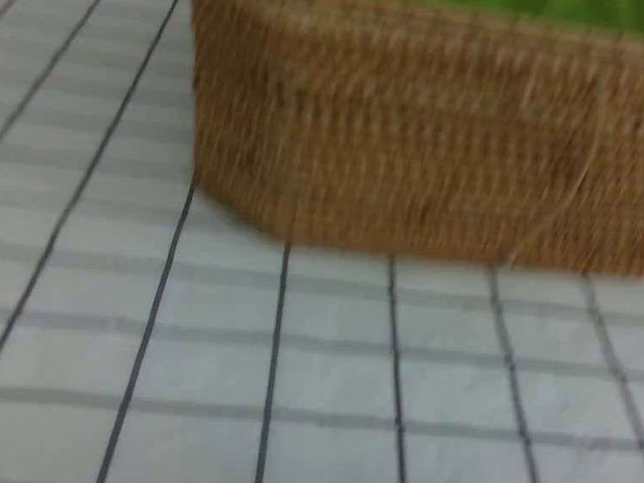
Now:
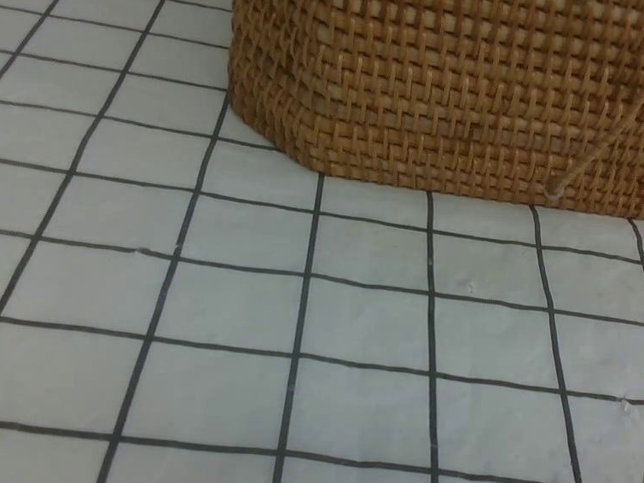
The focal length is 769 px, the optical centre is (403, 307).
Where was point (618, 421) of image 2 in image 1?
[578, 463]
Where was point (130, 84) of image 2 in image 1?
[99, 175]
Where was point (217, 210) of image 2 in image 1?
[189, 280]
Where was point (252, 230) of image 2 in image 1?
[224, 298]
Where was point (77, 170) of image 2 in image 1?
[52, 251]
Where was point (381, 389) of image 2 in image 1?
[351, 441]
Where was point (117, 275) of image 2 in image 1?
[94, 345]
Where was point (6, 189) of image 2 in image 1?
out of view
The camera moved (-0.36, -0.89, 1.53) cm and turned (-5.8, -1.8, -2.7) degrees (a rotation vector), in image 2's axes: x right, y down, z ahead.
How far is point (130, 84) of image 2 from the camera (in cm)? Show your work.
Match in image 1: (99, 175)
Lens distortion: small
With the camera's turn undone = (99, 175) rotated by (5.8, 1.8, 2.7) degrees = (128, 81)
Disparity in y = 81 − 84 = -3 px, too small to triangulate
Depth ≈ 35.3 cm
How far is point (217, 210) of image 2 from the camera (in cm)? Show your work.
Match in image 1: (189, 280)
Lens distortion: small
With the camera's turn undone = (189, 280) rotated by (5.8, 1.8, 2.7) degrees = (216, 193)
Disparity in y = 193 − 210 = -17 px
Pixels from centre = 193 − 307 = -114 px
Depth = (focal length × move down − pixels from centre × move ahead) / disparity = (769 × (-0.89) − (-114) × 1.53) / (-17) = (-684.41 − (-174.42)) / (-17) = -509.99 / (-17) = 30.0 cm
